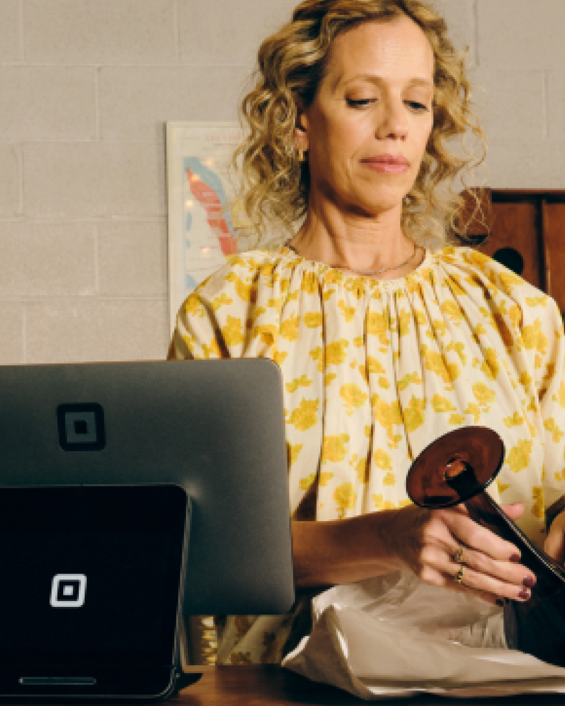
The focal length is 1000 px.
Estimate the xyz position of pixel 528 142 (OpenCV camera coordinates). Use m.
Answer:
(0.69, -0.59, 2.82)

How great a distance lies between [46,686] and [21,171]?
2.09m

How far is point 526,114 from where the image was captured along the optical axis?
9.26ft

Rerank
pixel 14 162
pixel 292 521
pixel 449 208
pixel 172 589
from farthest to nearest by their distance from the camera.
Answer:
pixel 14 162, pixel 449 208, pixel 292 521, pixel 172 589

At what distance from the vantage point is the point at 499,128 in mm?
2820

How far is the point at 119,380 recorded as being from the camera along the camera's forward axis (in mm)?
841

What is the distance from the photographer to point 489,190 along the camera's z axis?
2756 mm

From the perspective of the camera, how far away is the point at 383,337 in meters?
1.37

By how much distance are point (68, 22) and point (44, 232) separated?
1.89 ft

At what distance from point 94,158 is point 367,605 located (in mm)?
1951

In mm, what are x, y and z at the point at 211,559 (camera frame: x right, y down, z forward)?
(-62, 179, 858)

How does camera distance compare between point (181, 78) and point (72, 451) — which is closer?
point (72, 451)

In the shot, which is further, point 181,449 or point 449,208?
point 449,208

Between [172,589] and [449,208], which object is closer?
[172,589]

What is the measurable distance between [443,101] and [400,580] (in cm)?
80

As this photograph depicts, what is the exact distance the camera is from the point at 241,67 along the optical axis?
2.74m

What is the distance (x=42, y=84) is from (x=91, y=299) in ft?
1.94

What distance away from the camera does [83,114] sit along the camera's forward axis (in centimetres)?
270

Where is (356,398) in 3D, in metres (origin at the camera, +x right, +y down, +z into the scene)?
(0.10, 0.06, 1.31)

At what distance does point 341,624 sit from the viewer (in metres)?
0.76

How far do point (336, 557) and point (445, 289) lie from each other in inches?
21.0

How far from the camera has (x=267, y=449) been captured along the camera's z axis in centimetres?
84

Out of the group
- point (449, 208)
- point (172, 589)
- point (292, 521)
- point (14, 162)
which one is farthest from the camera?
point (14, 162)
